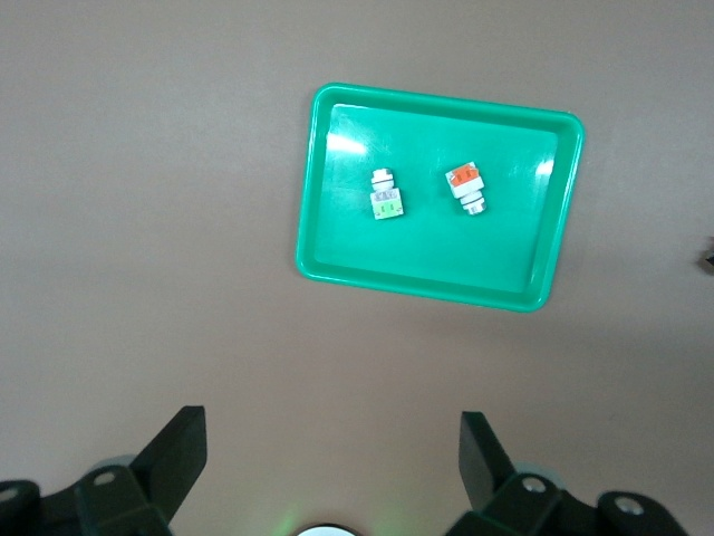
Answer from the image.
### How wide is the green tray at (494, 257) from the gripper's point of view (centimetres)? A rough figure will do. Return JSON.
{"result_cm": 34}

### How far from the camera would you say the green tray at (494, 257) is (centimetres)? A rough figure will do. Return JSON.
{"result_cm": 58}

